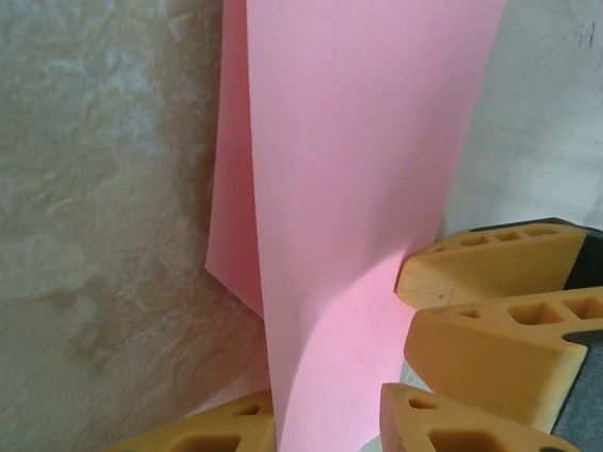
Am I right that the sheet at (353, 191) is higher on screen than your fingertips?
yes
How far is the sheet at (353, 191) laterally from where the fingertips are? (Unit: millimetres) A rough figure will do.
6 right
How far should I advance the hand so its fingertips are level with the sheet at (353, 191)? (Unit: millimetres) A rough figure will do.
34
